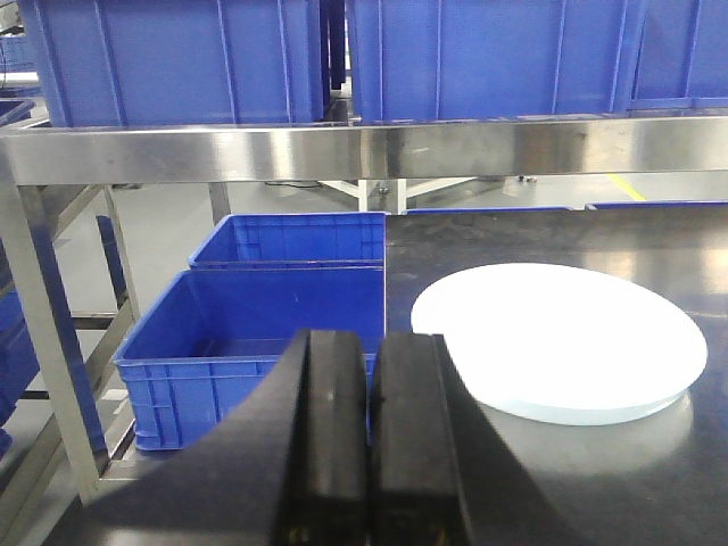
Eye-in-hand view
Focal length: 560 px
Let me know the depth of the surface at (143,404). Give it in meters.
The depth of the surface at (143,404) is 0.833 m.
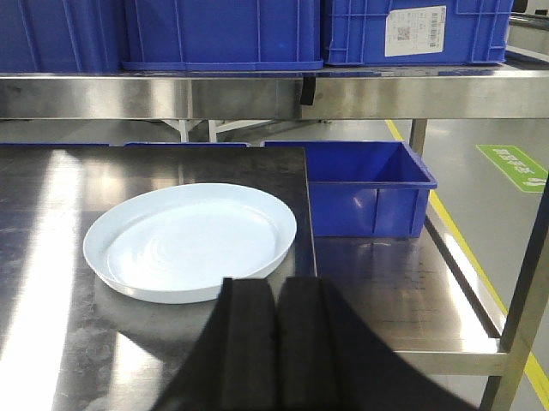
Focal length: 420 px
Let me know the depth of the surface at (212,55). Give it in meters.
The depth of the surface at (212,55) is 0.735 m.
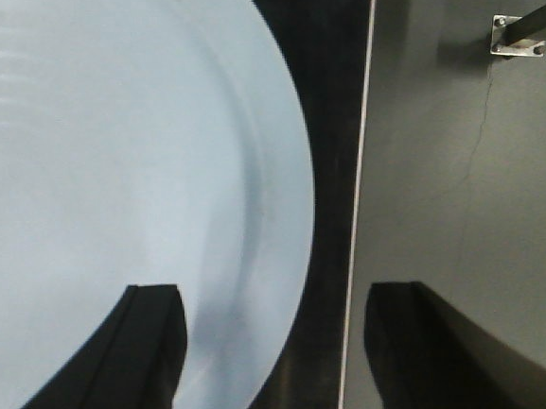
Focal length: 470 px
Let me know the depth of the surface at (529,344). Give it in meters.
The depth of the surface at (529,344) is 0.959 m.
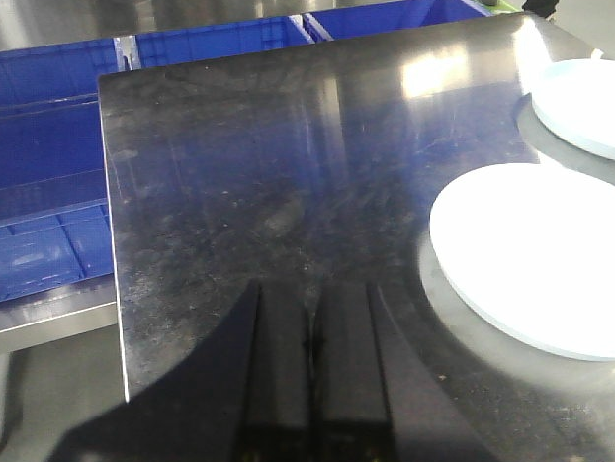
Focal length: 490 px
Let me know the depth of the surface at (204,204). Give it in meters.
The depth of the surface at (204,204) is 0.396 m.
